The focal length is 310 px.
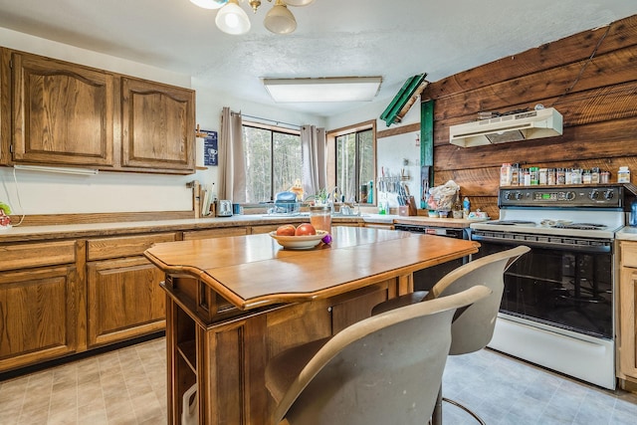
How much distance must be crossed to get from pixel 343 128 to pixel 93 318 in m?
3.68

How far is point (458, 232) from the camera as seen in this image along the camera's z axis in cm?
263

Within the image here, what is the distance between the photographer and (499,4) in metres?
2.09

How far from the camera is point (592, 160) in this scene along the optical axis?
2.41 m

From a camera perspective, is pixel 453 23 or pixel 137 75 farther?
pixel 137 75

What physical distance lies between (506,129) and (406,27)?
114cm

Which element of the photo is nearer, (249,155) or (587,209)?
(587,209)

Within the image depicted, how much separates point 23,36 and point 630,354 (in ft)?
15.6

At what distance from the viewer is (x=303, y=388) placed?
1.97ft

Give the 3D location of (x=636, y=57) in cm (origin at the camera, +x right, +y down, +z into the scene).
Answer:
(231, -113, 223)

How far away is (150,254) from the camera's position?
1.23 meters

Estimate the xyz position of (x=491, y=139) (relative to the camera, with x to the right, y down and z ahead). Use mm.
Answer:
(1613, -679, 2863)

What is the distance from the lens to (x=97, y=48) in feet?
8.73

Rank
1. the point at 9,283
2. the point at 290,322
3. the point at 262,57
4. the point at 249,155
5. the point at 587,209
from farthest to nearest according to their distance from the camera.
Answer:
1. the point at 249,155
2. the point at 262,57
3. the point at 587,209
4. the point at 9,283
5. the point at 290,322

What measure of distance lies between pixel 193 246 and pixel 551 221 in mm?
2504

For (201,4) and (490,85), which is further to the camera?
(490,85)

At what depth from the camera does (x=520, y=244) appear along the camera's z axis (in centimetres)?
219

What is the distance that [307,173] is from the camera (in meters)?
4.57

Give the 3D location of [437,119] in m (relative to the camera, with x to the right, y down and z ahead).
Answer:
(1.33, -1.03, 3.43)

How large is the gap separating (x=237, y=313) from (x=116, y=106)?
2.50 meters

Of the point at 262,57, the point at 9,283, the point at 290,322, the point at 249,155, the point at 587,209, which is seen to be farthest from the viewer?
the point at 249,155

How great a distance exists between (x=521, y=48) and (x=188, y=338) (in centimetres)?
339

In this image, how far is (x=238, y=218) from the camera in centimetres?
329
